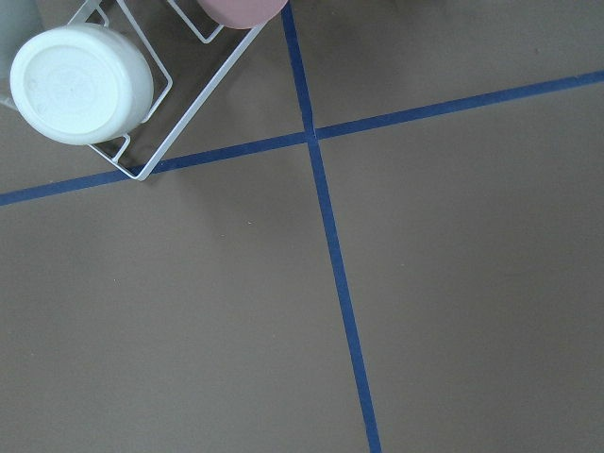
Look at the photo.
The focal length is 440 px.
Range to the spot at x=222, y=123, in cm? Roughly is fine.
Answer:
The camera is 38 centimeters from the spot at x=222, y=123.
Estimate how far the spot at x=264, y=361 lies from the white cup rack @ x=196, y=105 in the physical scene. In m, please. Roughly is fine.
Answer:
approx 0.23 meters
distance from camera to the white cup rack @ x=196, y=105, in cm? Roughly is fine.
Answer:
Looks like 38 centimeters.
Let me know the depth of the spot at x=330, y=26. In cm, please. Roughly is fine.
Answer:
Maybe 38 centimeters.
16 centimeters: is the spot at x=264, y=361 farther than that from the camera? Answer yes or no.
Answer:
Yes
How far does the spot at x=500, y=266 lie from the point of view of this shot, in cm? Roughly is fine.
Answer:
The depth is 38 centimeters.
